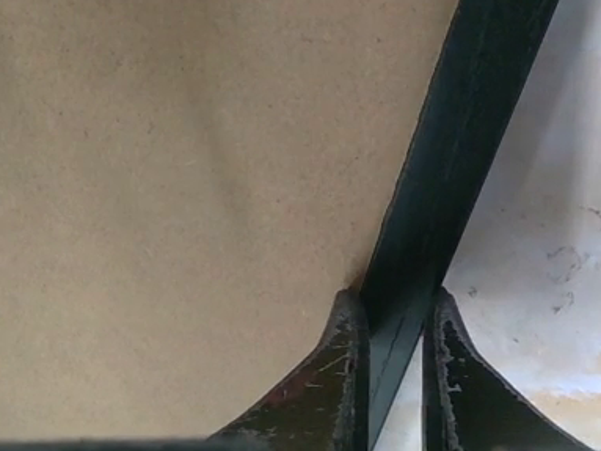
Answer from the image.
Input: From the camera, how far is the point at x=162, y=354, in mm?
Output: 185mm.
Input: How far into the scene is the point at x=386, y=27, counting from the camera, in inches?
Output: 4.7in.
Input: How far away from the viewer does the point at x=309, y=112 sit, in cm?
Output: 13.3cm.
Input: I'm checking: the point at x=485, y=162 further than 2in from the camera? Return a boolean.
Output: True
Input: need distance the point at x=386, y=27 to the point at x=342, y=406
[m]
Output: 0.068m.
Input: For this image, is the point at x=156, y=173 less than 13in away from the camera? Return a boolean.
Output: True
